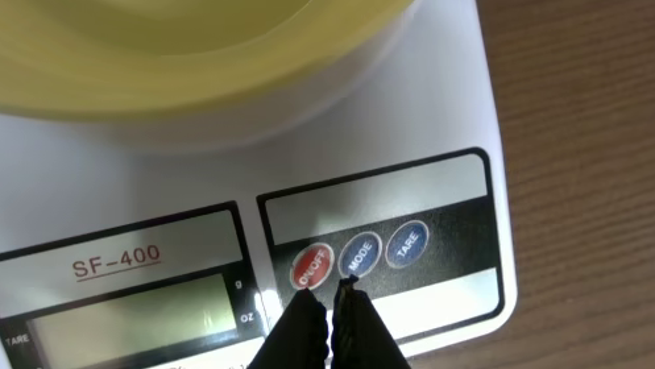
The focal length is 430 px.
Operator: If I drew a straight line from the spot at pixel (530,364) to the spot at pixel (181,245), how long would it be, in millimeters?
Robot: It's about 129 millimeters.
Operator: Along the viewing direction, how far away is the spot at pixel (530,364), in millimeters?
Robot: Roughly 156 millimeters.
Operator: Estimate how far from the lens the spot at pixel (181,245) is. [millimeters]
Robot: That's 117 millimeters.
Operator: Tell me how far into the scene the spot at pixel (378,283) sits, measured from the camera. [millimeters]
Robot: Roughly 128 millimeters from the viewpoint.
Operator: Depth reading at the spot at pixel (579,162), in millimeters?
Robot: The camera is 151 millimeters from the spot at pixel (579,162).
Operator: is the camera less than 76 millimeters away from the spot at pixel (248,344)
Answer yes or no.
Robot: no
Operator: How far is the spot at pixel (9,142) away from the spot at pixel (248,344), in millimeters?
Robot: Around 82 millimeters.
